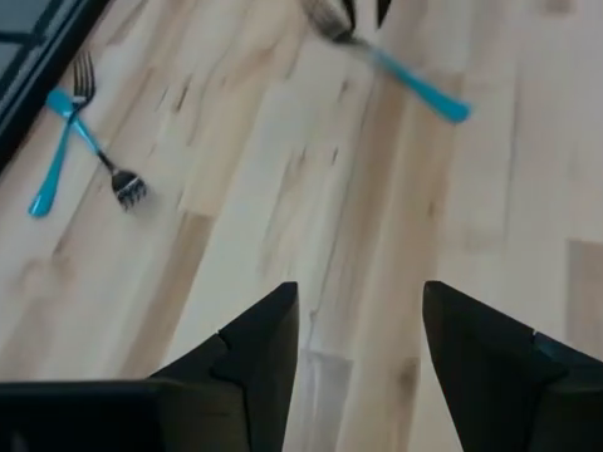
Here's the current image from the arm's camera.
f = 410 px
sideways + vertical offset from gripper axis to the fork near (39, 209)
Left: 263 mm; down: 49 mm
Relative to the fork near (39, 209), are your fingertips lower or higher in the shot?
Lower
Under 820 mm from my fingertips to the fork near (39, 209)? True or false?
True
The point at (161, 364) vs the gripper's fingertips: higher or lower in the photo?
Lower
